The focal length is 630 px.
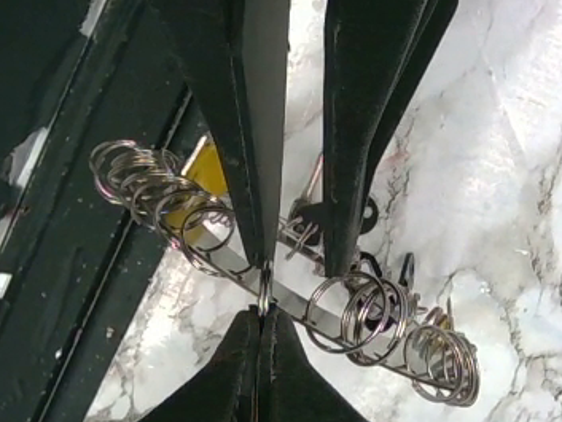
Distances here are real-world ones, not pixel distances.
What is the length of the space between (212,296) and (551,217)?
189mm

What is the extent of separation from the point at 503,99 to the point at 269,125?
8.68 inches

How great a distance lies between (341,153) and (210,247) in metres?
0.057

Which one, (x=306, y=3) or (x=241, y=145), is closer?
(x=241, y=145)

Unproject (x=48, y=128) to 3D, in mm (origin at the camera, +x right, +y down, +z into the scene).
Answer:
(-134, -47, 363)

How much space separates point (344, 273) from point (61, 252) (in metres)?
0.260

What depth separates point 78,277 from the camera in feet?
1.209

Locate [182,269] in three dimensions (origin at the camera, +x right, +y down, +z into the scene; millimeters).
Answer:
(-56, 34, 357)

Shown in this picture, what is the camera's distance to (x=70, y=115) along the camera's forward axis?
0.363 meters

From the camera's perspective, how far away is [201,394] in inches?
3.74

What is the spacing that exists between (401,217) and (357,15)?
0.238m

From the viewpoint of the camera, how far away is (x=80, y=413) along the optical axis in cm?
37.2

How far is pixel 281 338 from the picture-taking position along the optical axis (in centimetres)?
12.5

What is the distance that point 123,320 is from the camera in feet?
1.198

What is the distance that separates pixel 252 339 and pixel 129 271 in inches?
9.96

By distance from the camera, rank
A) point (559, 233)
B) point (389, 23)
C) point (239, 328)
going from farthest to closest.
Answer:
point (559, 233) > point (239, 328) > point (389, 23)

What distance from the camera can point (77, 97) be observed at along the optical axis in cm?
36.2

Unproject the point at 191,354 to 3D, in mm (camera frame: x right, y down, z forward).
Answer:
(-51, 83, 358)

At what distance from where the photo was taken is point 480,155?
330mm

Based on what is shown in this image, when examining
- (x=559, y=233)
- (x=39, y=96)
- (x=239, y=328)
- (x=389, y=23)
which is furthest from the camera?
(x=39, y=96)

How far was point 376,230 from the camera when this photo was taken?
0.340m

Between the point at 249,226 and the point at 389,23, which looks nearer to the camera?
the point at 389,23
